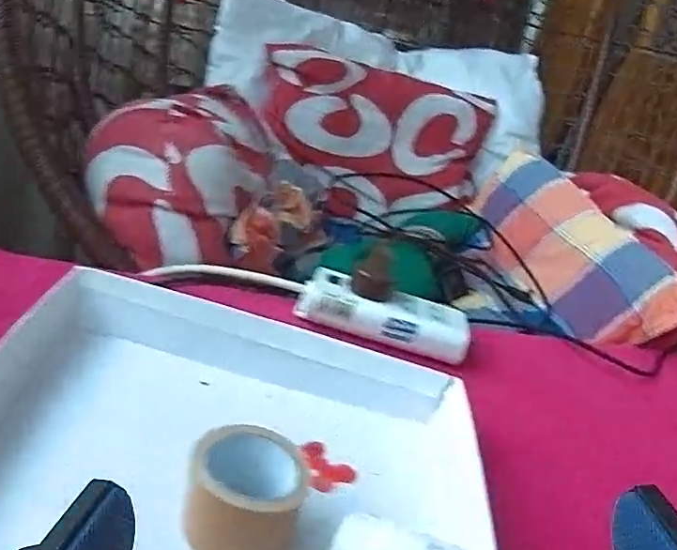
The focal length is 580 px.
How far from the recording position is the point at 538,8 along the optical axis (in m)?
0.981

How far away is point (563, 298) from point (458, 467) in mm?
372

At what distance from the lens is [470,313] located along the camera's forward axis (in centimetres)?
59.6

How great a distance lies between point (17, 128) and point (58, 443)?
0.866 feet

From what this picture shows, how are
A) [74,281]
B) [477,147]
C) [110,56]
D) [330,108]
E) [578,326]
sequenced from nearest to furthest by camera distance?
1. [74,281]
2. [578,326]
3. [110,56]
4. [330,108]
5. [477,147]

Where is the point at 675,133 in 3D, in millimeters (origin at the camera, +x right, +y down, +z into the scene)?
(524, -236, 783)

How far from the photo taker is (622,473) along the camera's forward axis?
36.6 centimetres

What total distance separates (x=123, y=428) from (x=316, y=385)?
12.4 cm

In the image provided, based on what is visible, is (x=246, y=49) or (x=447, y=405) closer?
(x=447, y=405)

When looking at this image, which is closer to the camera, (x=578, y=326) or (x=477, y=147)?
(x=578, y=326)

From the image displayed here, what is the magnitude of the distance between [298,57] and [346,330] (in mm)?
532

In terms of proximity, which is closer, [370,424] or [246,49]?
[370,424]

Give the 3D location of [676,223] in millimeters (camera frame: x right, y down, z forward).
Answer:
(387, -68, 585)

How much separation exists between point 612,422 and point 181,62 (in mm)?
730

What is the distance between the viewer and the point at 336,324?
42.7cm

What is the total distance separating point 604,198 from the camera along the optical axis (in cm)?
66.5

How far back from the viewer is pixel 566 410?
16.56 inches

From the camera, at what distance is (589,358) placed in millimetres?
505

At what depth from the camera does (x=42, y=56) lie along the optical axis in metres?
0.475

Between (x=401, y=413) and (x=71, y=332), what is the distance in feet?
0.707

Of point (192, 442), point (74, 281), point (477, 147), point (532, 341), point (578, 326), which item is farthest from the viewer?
point (477, 147)

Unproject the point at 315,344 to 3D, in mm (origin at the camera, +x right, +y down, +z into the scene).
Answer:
(-14, 42, 351)

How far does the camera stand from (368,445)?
33.3 cm
